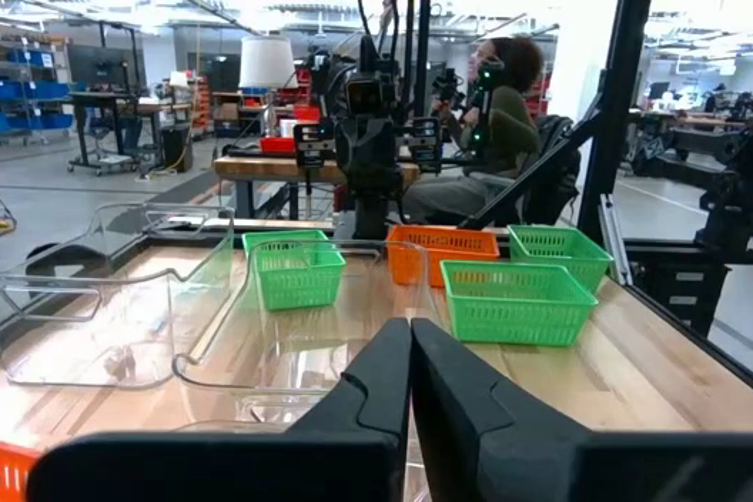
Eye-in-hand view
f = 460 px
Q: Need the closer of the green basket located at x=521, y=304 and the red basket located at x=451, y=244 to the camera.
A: the green basket
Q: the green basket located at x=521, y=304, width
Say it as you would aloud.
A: fifteen centimetres
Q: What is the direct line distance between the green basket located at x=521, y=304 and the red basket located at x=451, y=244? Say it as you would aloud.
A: twenty-three centimetres
